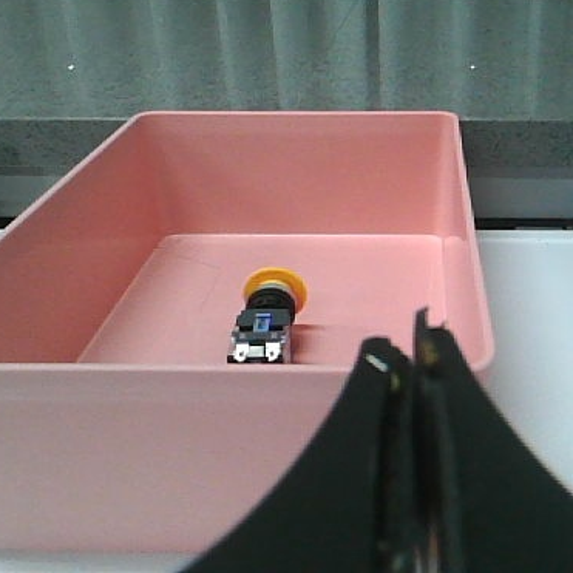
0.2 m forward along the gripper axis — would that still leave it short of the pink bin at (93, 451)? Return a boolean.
false
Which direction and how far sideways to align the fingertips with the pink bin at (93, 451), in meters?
left 0.121 m
